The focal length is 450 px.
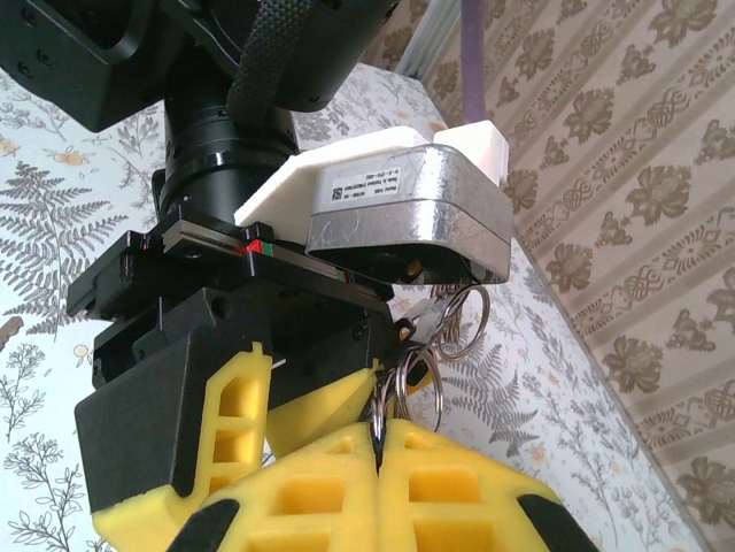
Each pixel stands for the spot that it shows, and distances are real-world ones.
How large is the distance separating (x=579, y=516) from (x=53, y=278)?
1.486ft

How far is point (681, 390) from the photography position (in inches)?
18.64

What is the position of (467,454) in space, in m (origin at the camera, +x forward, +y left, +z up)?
(0.075, -0.016, -0.030)

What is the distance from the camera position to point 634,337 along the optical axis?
51.6cm

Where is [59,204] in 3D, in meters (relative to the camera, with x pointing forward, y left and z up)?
(0.342, 0.241, 0.055)

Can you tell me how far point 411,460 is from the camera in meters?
0.073

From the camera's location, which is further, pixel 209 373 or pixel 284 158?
pixel 284 158

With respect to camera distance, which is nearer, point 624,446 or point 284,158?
point 284,158

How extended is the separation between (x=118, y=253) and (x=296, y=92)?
81 millimetres

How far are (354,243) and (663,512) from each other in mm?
484

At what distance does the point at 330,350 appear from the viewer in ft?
0.530

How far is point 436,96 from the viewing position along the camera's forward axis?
2.697 ft

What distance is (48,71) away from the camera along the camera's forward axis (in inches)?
6.20

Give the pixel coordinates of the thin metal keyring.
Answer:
[416, 385]

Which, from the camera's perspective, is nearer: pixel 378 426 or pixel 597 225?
pixel 378 426

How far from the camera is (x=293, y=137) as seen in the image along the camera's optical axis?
19.1 cm

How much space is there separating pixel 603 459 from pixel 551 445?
6.4cm

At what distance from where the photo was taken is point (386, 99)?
699 millimetres
